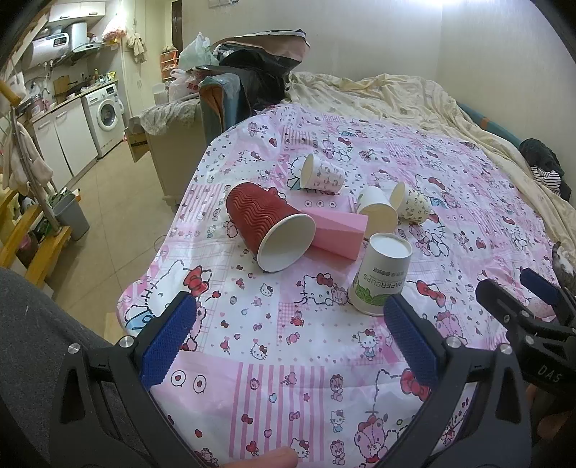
Q1. I'd like the distance from the camera to the pink cartoon-print sheet near 288,360.
(A) 8.0 cm
(B) 5.1 cm
(C) 19.4 cm
(D) 12.5 cm
A1. C

Q2. What's the range from the camera to the spot at pixel 371,51?
(A) 289.2 cm
(B) 184.2 cm
(C) 117.4 cm
(D) 74.8 cm
A2. C

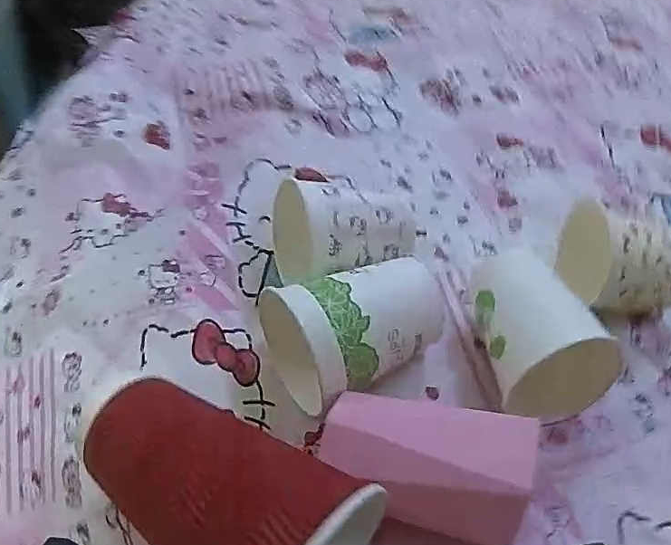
Q3. I'd like the distance from the camera to the red cup near 231,508.
(A) 28.3 cm
(B) 18.6 cm
(C) 8.1 cm
(D) 12.3 cm
A3. B

Q4. What's the range from the camera to the spot at pixel 605,481?
(A) 11.1 cm
(B) 17.3 cm
(C) 27.0 cm
A4. C

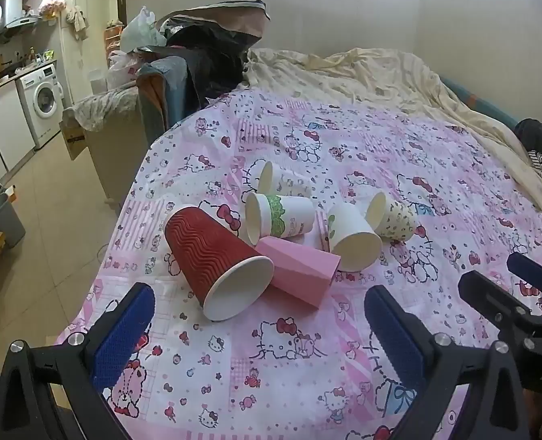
Q5. I'd like the distance from the camera to the plain white cup near 354,238.
(A) 29.5 cm
(B) 20.1 cm
A5. A

Q6. What's the range from the camera to the tiled floor near 51,206?
(A) 60.0 cm
(B) 105.5 cm
(C) 34.1 cm
(D) 185.4 cm
A6. B

